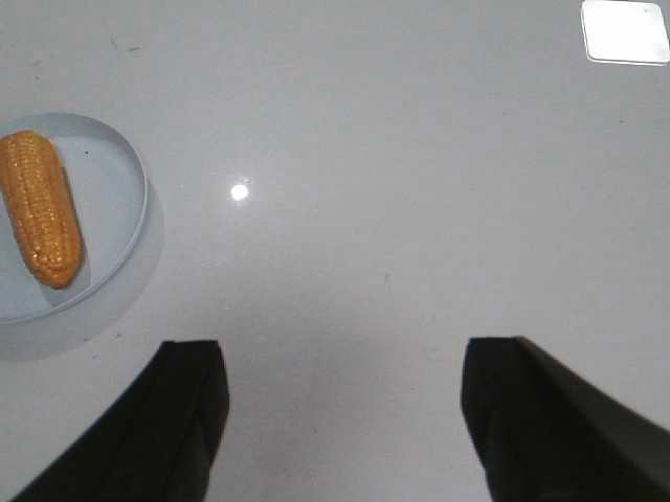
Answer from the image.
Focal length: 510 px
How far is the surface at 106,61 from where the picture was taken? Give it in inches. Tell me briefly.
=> Measured from the camera, the surface at 106,61 is 19.4in away.
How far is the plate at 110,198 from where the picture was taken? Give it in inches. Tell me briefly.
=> Measured from the camera, the plate at 110,198 is 16.8in away.
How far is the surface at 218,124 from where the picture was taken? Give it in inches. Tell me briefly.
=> Measured from the camera, the surface at 218,124 is 18.1in away.
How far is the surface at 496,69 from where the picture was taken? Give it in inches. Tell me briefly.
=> Measured from the camera, the surface at 496,69 is 18.9in away.
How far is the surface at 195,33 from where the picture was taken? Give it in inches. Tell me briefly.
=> Measured from the camera, the surface at 195,33 is 20.0in away.
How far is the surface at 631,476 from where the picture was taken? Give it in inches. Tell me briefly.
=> Measured from the camera, the surface at 631,476 is 2.6in away.
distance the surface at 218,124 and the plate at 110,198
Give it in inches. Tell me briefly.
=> Measured in 3D, the distance from the surface at 218,124 to the plate at 110,198 is 4.4in.
